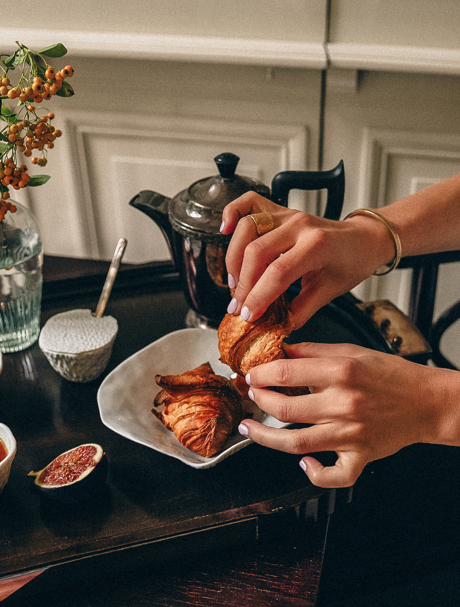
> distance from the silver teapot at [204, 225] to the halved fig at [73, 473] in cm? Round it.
26
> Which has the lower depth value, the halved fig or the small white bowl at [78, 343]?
halved fig
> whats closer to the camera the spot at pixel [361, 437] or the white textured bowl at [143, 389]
spot at pixel [361, 437]
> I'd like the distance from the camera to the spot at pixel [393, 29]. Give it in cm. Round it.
106
